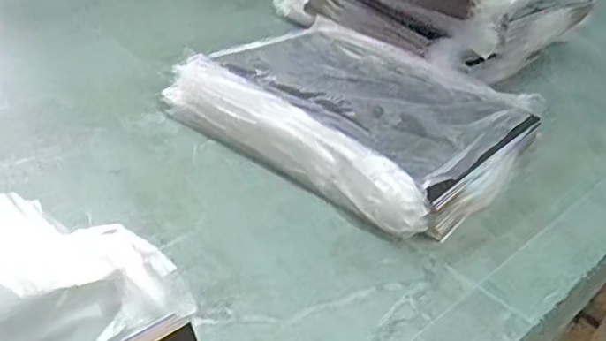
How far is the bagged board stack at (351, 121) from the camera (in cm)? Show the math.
Edges: (196, 54), (484, 207)
Physical span ≈ 40.8 cm
Apparent span = √((484 - 196)² + (207 - 54)²) = 326 px
Focal length ≈ 630 px
Distance from the camera = focal length × physical span / apparent span = 630 × 40.8 / 326 = 78.8 cm
